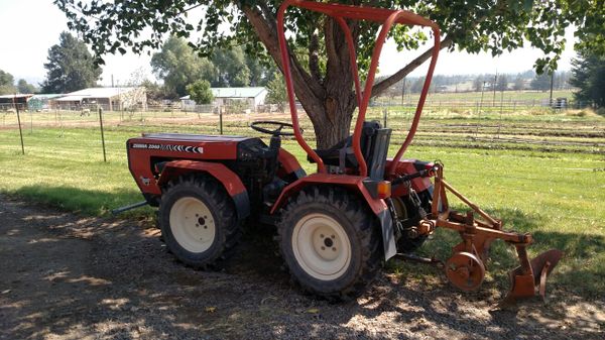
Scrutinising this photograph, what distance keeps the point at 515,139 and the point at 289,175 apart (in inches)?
722

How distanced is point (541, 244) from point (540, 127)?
25199mm

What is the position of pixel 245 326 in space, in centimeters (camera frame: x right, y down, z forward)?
(-42, 114, 382)

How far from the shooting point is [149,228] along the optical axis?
6.66m

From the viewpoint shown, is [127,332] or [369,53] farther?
[369,53]

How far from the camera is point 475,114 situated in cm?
4391

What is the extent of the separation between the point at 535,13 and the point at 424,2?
1.49 metres

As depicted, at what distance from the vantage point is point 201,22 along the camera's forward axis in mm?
8320

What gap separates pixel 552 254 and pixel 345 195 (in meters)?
1.90

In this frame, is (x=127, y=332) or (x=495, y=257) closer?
(x=127, y=332)

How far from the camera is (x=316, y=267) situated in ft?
14.3

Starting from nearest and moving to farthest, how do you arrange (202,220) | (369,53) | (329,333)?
1. (329,333)
2. (202,220)
3. (369,53)

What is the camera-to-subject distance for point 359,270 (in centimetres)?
403

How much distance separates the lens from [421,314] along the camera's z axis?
4.06 metres

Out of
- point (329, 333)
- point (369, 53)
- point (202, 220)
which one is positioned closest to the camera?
point (329, 333)

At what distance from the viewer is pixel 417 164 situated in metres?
5.21

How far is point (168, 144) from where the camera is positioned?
215 inches

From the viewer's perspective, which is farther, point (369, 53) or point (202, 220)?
point (369, 53)

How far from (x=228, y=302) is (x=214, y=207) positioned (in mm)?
915

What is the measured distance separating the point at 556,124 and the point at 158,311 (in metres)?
32.0

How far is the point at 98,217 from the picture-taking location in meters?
7.30

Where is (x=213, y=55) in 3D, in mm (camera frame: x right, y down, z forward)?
(-1572, -2008, 9195)

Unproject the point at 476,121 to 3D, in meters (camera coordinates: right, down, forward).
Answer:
(11.52, -3.21, 34.56)
